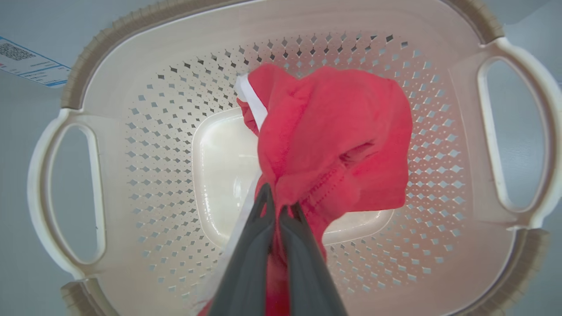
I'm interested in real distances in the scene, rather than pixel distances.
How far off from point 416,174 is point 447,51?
113 millimetres

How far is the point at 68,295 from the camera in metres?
0.116

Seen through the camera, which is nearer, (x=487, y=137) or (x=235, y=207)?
(x=487, y=137)

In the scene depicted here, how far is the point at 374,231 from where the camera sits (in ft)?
0.808

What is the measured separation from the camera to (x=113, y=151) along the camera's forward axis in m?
0.165

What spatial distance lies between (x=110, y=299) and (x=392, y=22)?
0.887ft

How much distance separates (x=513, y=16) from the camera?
0.300 metres

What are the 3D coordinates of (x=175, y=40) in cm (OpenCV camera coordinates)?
(-7.6, -9.3, 15.3)

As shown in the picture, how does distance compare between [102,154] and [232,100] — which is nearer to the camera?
[102,154]

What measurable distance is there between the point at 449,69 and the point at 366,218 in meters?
0.166

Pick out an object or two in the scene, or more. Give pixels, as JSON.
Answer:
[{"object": "clothes", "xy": [333, 131]}, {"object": "basket", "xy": [154, 144]}]

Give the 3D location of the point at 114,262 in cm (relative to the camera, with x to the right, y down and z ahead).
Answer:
(-11.8, 6.7, 15.0)

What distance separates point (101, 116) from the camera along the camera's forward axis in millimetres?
154

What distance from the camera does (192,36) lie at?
6.05 inches

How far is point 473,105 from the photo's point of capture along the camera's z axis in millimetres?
144

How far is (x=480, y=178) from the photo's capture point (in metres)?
0.147

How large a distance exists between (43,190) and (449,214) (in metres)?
0.284
